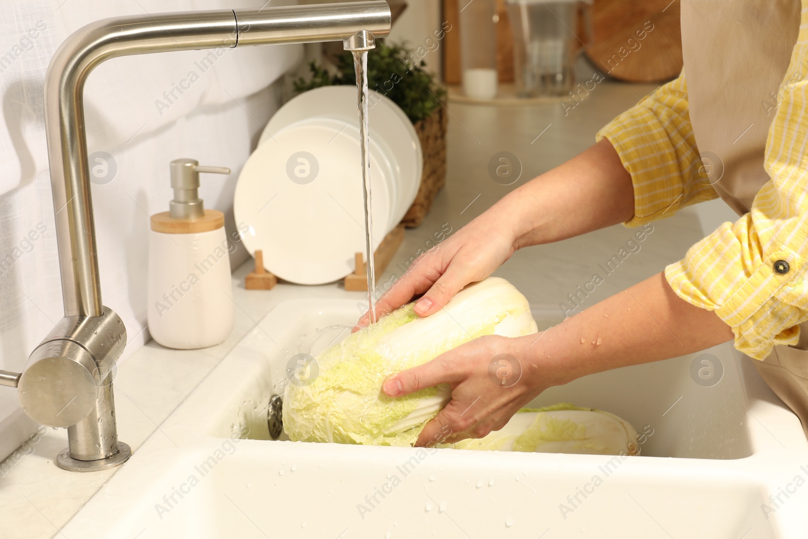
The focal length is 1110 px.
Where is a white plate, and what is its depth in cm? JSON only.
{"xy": [309, 200], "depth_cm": 120.1}
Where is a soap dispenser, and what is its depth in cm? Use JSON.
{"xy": [189, 267], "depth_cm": 100.2}
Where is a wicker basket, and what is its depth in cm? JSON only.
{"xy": [431, 165], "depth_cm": 150.1}
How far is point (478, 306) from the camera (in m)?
0.95
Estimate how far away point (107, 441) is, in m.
0.83
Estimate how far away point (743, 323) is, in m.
0.81
